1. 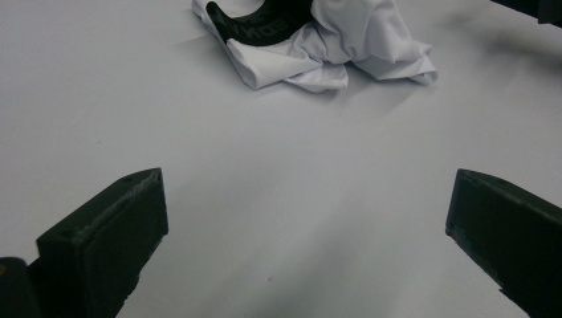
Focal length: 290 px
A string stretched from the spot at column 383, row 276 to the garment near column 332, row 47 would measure 0.177 m.
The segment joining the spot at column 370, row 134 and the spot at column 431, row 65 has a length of 0.104 m.
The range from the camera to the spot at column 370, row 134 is 0.215 m.
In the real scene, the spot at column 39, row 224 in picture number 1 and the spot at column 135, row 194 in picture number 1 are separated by 0.103 m, point to point.
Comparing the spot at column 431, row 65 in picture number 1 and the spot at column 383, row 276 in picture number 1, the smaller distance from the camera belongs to the spot at column 383, row 276 in picture number 1.
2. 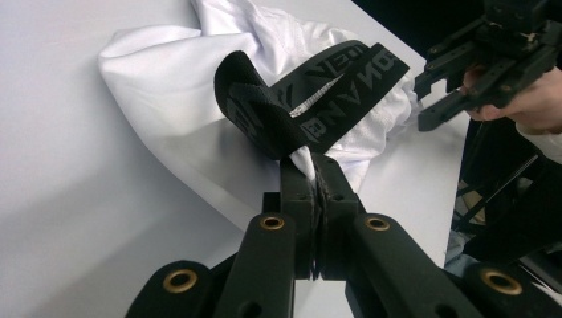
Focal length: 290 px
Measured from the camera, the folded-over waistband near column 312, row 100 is 0.225 m away.
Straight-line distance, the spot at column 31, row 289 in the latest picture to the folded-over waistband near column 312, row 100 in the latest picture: 0.193 m.
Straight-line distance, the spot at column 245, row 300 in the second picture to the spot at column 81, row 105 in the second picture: 0.171 m.
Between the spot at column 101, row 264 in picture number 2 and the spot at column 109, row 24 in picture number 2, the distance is 0.180 m.
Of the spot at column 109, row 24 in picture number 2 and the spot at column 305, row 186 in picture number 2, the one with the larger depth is the spot at column 109, row 24 in picture number 2.
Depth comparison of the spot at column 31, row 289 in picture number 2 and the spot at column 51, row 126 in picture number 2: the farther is the spot at column 51, row 126 in picture number 2.
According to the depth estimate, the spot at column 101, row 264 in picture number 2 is 0.127 m from the camera.
